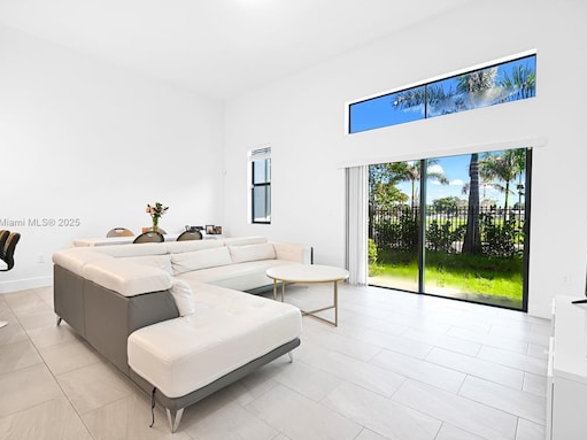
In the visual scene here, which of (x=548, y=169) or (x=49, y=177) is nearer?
(x=548, y=169)

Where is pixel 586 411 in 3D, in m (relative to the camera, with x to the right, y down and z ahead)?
(1.16, 0.76, 1.19)

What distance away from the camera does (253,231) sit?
21.5 ft

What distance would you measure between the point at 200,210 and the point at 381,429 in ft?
19.2

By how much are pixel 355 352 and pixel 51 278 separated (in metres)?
4.76

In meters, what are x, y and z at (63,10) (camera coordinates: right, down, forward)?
(-2.90, -2.64, 3.97)

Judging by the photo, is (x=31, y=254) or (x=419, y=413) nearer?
(x=419, y=413)

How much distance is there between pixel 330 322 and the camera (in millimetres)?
3144

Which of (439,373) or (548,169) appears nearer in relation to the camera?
(439,373)

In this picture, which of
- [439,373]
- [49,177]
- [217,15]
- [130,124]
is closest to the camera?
[439,373]

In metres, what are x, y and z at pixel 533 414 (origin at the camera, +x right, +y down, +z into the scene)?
(1.35, 1.09, 1.68)

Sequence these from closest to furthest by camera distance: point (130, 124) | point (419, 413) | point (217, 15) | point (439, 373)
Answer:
point (419, 413) → point (439, 373) → point (217, 15) → point (130, 124)

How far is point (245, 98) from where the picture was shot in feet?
21.8

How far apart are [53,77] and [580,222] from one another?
7.10m

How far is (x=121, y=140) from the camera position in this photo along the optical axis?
5495 mm

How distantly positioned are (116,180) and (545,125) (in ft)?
20.3

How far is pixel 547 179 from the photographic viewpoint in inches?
125

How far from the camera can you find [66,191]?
489 centimetres

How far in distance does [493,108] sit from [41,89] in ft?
20.3

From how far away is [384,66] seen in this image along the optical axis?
4475 mm

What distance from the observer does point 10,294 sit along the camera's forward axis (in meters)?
4.21

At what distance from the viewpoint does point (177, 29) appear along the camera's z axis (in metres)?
4.31

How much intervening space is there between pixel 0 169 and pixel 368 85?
210 inches
